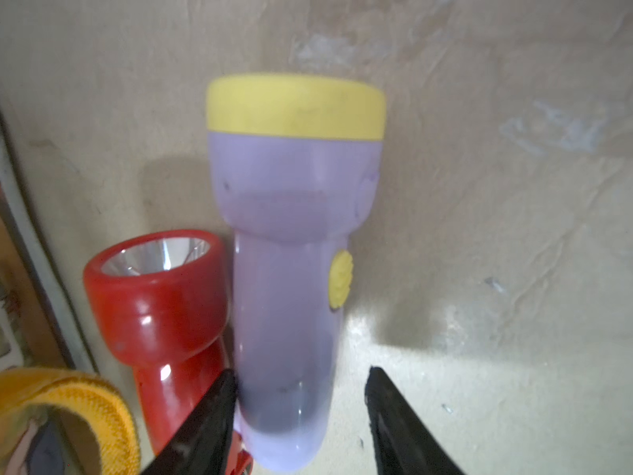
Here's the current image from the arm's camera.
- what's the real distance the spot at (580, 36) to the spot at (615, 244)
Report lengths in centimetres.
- 6 cm
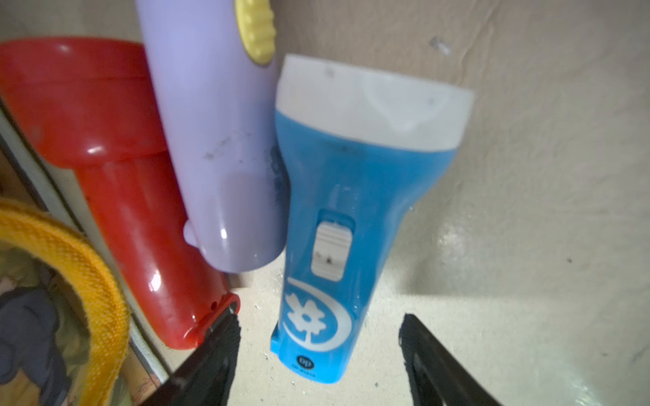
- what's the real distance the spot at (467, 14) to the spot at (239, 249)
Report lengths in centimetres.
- 10 cm
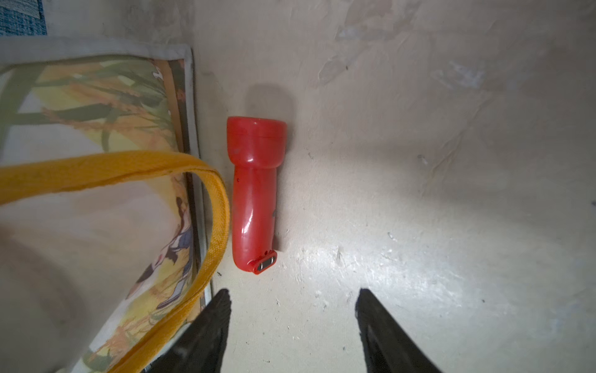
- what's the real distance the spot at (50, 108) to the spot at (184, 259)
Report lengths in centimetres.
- 13 cm
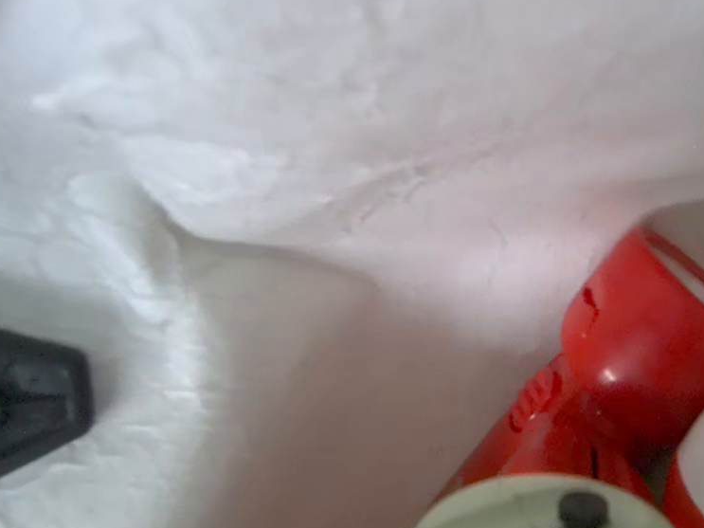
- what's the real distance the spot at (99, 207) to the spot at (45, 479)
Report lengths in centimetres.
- 5 cm
